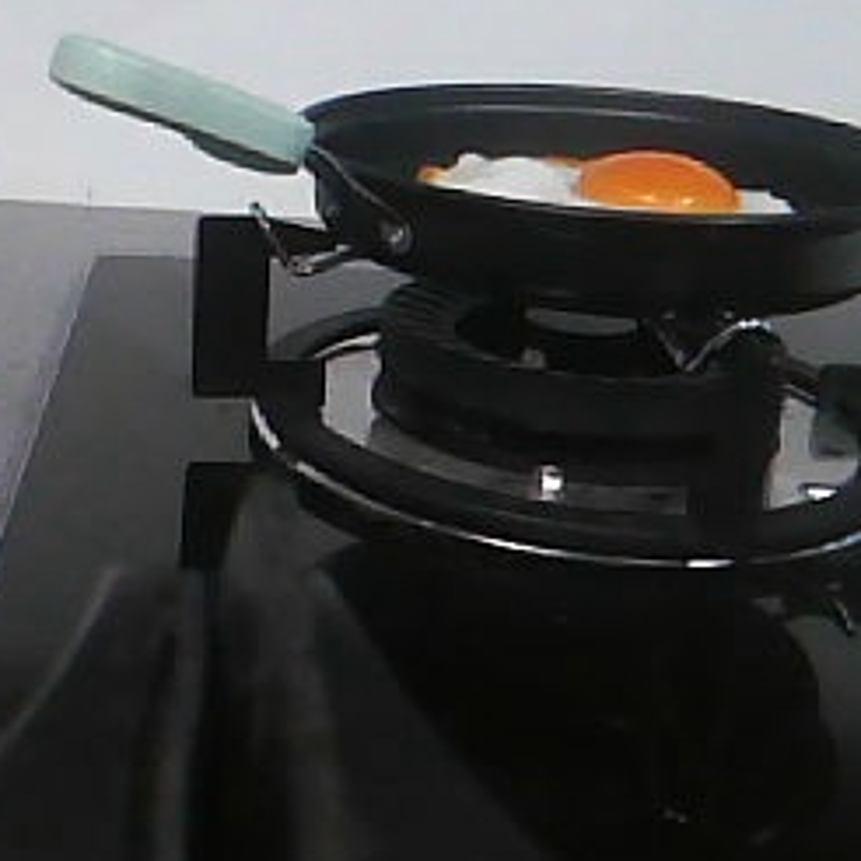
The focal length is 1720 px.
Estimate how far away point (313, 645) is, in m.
0.100
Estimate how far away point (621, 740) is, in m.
0.330
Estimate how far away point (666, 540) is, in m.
0.402
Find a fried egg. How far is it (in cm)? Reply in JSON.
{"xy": [603, 180], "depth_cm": 46.1}
